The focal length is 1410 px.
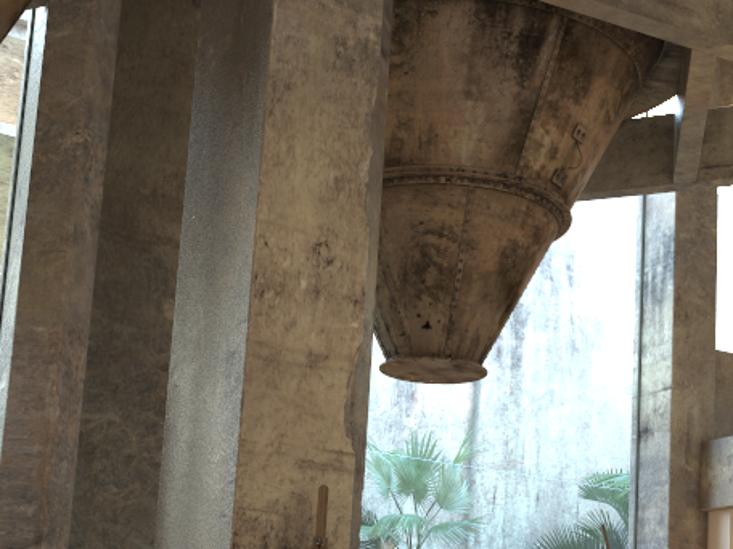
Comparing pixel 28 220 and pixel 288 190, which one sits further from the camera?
pixel 28 220

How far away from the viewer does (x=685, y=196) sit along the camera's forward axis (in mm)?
15367

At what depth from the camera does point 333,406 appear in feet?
22.7

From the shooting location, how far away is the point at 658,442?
578 inches

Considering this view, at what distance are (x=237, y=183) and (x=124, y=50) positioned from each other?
3.88 m

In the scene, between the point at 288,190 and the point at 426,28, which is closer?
the point at 288,190

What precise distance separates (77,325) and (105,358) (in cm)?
215

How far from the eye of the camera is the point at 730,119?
12.4m

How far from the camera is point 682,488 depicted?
1445 centimetres

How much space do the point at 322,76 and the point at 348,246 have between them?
888 millimetres

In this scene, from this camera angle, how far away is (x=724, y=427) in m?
15.0

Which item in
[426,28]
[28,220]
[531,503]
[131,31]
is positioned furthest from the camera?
[531,503]

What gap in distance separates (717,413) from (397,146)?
20.6 ft

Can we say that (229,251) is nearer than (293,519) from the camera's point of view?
No

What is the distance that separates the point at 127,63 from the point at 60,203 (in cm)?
295

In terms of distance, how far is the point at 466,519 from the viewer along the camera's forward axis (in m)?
55.9

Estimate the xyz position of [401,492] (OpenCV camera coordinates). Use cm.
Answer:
(129, 804, 5183)

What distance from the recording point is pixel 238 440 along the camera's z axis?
21.8 feet

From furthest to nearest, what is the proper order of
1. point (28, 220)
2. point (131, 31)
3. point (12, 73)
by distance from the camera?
point (12, 73)
point (131, 31)
point (28, 220)

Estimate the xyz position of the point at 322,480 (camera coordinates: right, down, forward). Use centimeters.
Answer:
(-21, 100, 679)

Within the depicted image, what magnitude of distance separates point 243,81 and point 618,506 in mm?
51790

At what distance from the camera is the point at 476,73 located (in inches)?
401

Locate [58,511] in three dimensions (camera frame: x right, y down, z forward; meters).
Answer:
(-1.71, 1.31, 7.68)
